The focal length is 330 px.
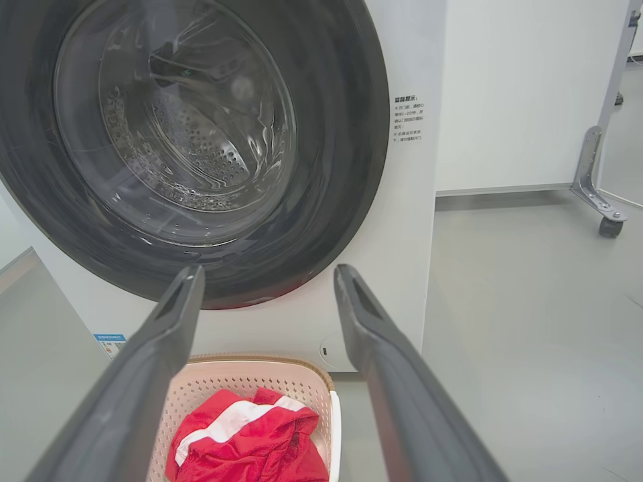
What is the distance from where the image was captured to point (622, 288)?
2.299ft

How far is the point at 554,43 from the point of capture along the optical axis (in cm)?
79.6

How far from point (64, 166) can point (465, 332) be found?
71.5cm

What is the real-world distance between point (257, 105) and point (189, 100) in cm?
8.9

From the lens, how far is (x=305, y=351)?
53.7cm

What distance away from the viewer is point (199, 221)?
0.446m

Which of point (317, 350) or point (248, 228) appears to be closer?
point (248, 228)

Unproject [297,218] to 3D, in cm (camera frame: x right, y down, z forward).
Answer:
(-3.1, -2.8, 41.3)

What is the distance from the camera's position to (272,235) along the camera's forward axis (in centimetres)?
42.6

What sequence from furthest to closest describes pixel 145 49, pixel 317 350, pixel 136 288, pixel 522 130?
pixel 522 130 → pixel 317 350 → pixel 136 288 → pixel 145 49

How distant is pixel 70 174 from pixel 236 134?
22.7 centimetres

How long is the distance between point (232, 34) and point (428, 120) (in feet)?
0.729

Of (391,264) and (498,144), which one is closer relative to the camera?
(391,264)

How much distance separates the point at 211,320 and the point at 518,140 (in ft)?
2.851

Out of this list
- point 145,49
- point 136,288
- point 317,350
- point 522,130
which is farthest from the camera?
point 522,130

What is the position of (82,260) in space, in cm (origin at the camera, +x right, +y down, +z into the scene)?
(-34.6, 2.6, 43.5)

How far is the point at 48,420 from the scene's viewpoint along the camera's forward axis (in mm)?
560

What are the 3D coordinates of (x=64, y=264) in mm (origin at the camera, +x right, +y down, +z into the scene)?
(-402, 35, 466)

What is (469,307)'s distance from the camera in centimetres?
70.6

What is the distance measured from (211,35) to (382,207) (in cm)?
26.7

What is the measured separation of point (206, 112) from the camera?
1.346 ft

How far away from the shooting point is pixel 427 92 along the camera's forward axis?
354 mm

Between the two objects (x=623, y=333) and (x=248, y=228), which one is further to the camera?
(x=623, y=333)
